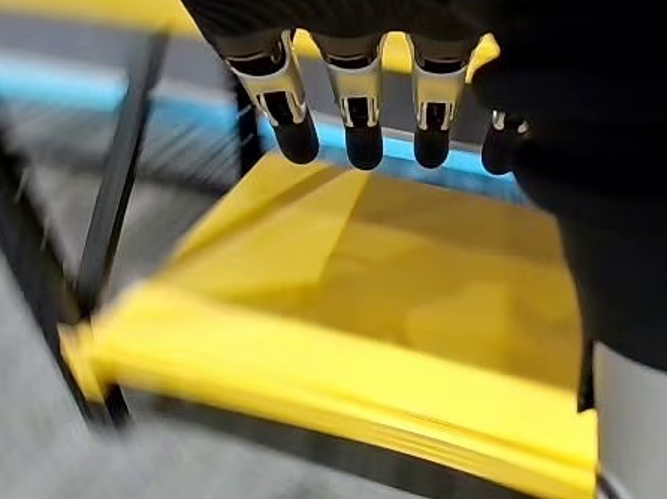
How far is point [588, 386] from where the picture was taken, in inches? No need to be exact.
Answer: 3 inches.
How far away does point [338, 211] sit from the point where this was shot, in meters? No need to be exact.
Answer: 0.67 meters.
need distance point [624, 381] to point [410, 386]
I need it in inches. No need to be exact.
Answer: 16 inches.
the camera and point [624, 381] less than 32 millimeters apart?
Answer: No.
